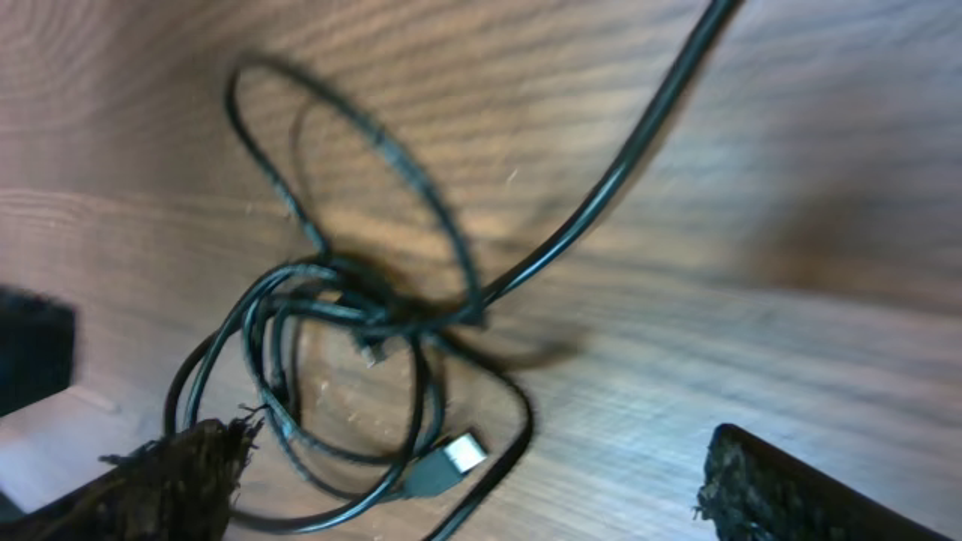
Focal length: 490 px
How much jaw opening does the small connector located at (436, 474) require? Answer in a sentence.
The small connector located at (436, 474) measures 1.6 cm across.
